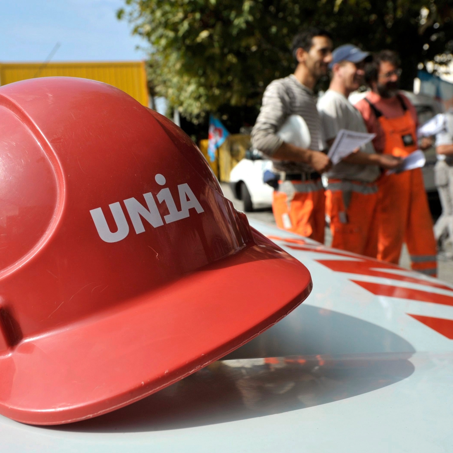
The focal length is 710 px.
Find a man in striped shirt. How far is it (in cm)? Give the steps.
Location: (290, 156)
Edge pixels: (296, 232), (302, 32)
Span in the image = √((302 - 296)² + (232 - 32)²) = 200 px
Actual span ≈ 128.5 cm
Depth = focal length × actual span / span in the image = 710 × 128.5 / 200 = 456.2 cm
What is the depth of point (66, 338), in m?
2.250
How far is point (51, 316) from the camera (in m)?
2.268
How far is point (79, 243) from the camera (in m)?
2.281
